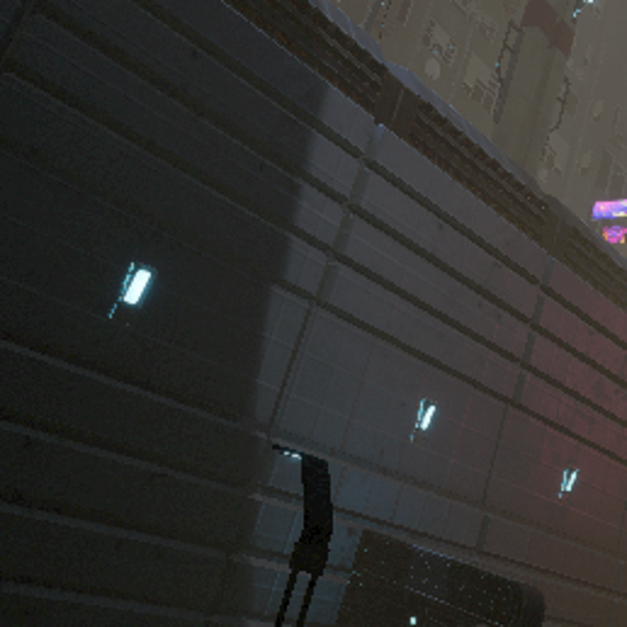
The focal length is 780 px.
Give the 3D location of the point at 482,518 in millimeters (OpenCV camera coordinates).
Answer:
(3617, 4246, 16392)

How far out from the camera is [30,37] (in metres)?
10.3

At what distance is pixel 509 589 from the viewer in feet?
38.3

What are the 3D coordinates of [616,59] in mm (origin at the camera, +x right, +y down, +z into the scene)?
(15601, -13081, 37725)

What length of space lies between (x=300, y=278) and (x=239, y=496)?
363 cm

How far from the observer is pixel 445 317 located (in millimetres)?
15529

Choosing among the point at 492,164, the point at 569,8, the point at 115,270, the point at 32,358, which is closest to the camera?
the point at 32,358

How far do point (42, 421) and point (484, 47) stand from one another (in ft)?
92.6

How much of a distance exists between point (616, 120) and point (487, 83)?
8.67 m

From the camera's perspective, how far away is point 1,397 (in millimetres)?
10347

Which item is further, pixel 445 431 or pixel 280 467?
pixel 445 431

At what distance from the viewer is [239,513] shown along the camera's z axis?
41.5 ft

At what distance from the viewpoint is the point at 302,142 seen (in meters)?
13.1

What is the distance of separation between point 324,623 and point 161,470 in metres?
4.35

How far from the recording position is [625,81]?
1484 inches

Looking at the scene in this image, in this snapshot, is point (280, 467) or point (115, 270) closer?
point (115, 270)

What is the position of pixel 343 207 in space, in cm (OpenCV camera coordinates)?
(61, -197, 1408)

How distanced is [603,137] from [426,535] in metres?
27.6

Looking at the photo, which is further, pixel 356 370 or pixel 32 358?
pixel 356 370

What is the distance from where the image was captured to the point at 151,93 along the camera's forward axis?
1137 cm

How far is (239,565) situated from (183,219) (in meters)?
5.47

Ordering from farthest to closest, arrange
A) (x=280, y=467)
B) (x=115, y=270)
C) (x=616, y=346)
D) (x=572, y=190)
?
(x=572, y=190) → (x=616, y=346) → (x=280, y=467) → (x=115, y=270)

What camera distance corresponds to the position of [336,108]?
1351 cm
